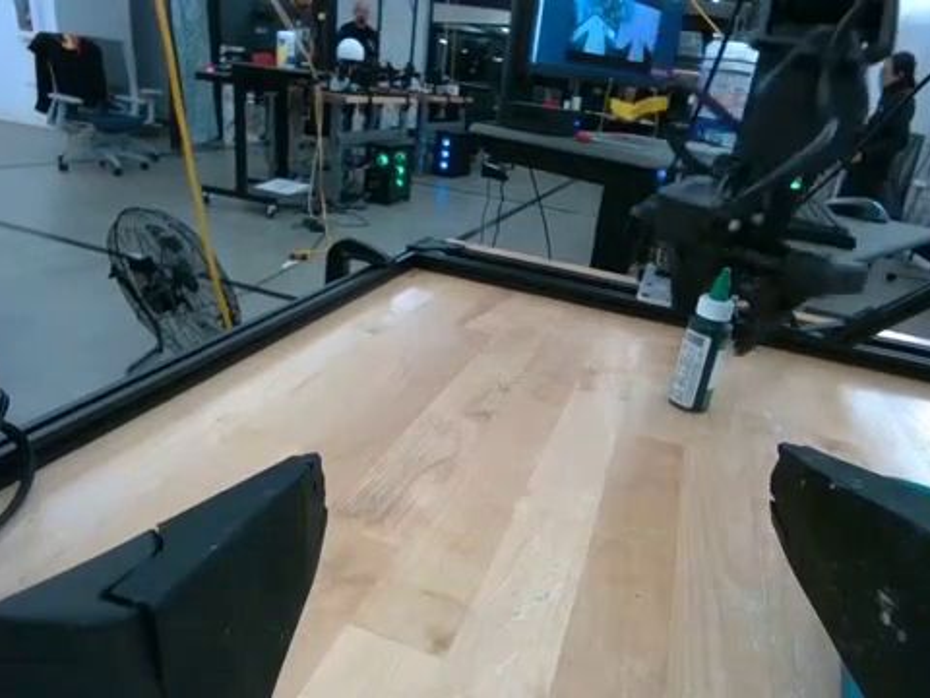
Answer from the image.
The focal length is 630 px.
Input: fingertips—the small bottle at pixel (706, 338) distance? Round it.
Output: 44 centimeters.
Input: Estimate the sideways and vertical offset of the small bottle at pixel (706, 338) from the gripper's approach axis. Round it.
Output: 17 centimeters to the right / 11 centimeters down.
